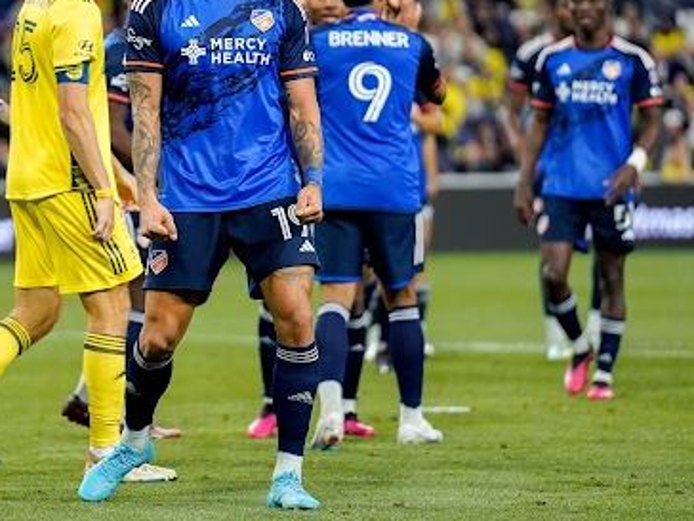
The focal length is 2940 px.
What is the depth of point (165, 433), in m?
15.859
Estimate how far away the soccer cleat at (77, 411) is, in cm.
1600.0
